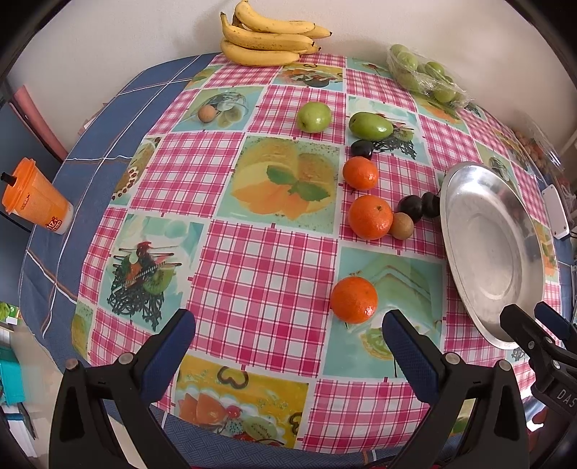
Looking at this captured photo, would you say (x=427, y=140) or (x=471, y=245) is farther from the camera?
(x=427, y=140)

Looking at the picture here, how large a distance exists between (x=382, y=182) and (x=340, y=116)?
0.391ft

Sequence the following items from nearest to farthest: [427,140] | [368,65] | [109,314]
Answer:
[109,314] → [427,140] → [368,65]

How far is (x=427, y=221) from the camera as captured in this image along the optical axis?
8.10 inches

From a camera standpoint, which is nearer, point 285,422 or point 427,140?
point 285,422

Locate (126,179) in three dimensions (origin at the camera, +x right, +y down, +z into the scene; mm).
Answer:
(-220, -95, 234)

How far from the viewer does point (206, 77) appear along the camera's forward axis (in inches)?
12.34

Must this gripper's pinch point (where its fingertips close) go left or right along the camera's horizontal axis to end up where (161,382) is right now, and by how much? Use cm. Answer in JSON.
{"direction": "left", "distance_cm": 4.8}

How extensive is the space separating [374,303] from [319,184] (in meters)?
0.131

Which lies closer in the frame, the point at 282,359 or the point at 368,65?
the point at 282,359

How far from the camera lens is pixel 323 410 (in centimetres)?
14.7

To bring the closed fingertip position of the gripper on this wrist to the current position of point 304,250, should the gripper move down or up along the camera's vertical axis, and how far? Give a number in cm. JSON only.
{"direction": "up", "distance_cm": 3.2}

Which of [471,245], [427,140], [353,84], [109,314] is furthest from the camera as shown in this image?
[353,84]

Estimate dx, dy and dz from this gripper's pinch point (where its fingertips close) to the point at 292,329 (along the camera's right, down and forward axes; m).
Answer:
(0.004, 0.032, 0.043)

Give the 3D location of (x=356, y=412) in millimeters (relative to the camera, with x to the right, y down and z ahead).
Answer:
(59, 140, 144)

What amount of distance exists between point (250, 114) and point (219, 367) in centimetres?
30.6

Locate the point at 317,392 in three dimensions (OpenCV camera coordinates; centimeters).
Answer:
(2.5, 11.9, 15.3)

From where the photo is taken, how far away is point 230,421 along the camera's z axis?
143mm

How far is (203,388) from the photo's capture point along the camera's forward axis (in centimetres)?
15.4

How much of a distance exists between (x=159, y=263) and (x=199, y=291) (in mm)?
55

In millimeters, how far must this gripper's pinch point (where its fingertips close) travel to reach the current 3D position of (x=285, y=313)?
51

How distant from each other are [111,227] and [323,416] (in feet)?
1.005

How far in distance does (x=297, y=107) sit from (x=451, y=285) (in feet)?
0.970

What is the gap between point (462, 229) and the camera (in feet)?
0.658

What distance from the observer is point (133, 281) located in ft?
0.610

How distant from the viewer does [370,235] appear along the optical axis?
17.9 cm

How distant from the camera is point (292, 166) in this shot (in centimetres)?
22.9
